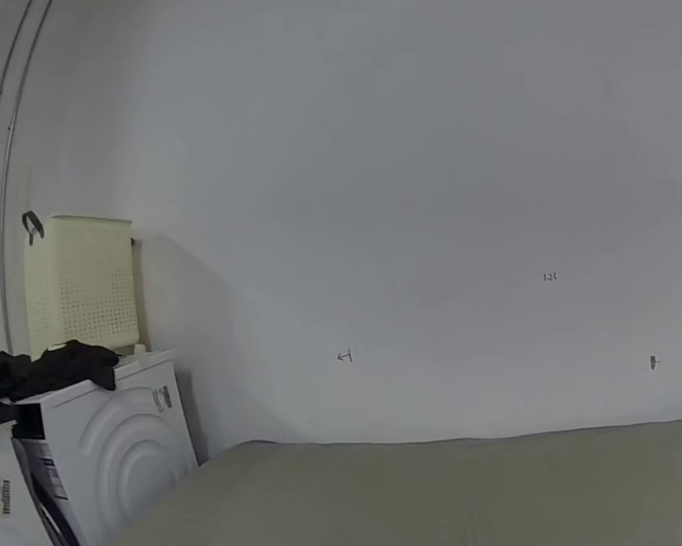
Operator: Please compute the straight-line distance between the spot at (x=536, y=426) and the spot at (x=340, y=437). (in cm)
Robot: Estimated: 63.9 centimeters.
Operator: How far does the spot at (x=340, y=437) lie from the point of view of this shot in cm?
Robot: Its depth is about 121.3 centimeters.
Operator: Let me know whether the spot at (x=465, y=228) is farther from the camera than 200 centimeters. Reply YES or NO.
Robot: NO
Operator: Depth reading at the spot at (x=363, y=131) in cm?
Robot: Approximately 120.7 centimeters.
Operator: The spot at (x=536, y=426) — depth in cm?
Robot: Somewhere near 100.9 centimeters.
